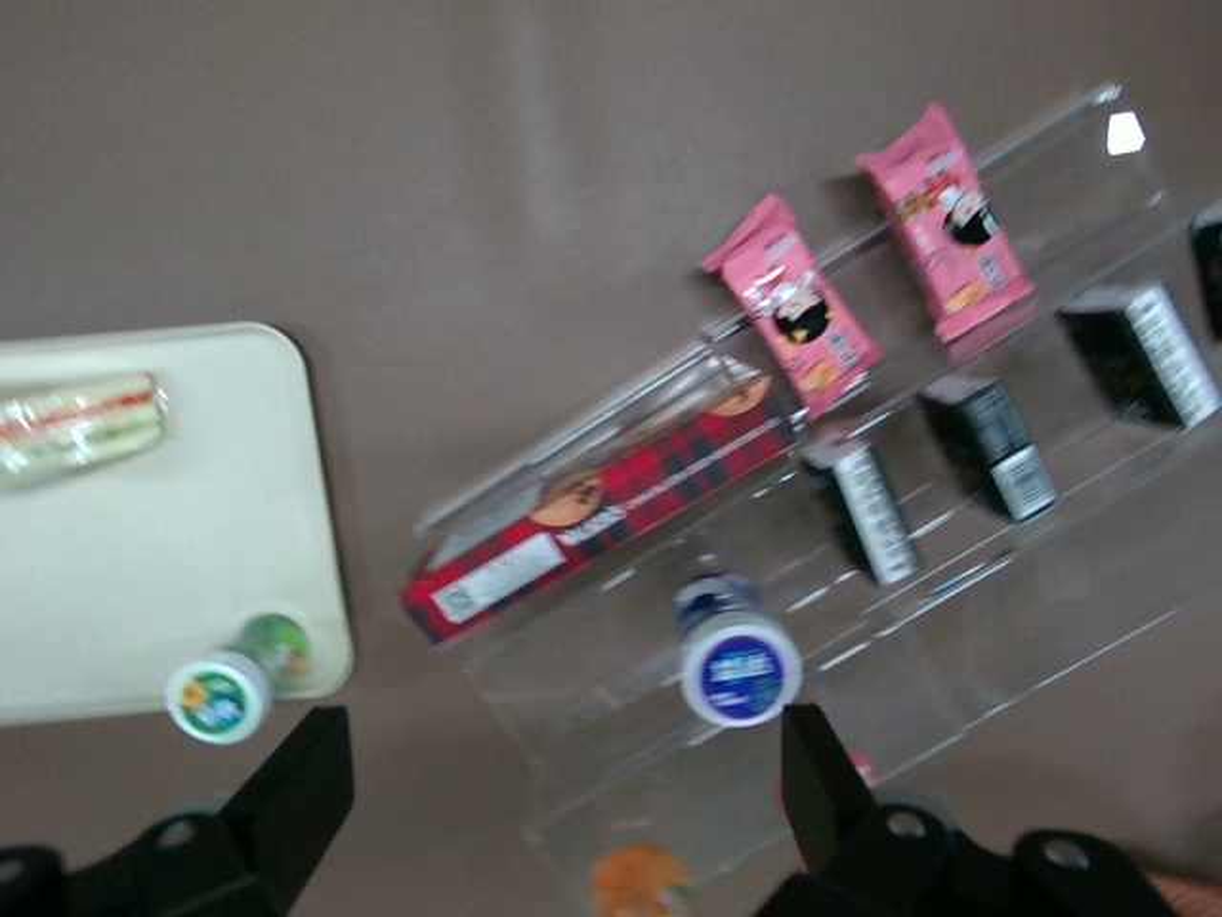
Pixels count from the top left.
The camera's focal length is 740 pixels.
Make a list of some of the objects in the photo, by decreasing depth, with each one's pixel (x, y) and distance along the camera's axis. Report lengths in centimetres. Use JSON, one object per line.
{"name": "clear acrylic display rack", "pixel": [583, 675], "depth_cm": 52.7}
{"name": "white tray", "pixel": [113, 577], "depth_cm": 52.1}
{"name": "pink snack packet", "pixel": [764, 260], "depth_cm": 42.3}
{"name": "pink snack packet", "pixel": [927, 182], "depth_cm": 41.4}
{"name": "red plaid cookie box", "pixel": [581, 516], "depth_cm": 40.1}
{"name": "small black box", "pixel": [846, 474], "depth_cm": 36.6}
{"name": "small black box", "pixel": [976, 423], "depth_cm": 36.1}
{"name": "small black box", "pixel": [1133, 339], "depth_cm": 35.7}

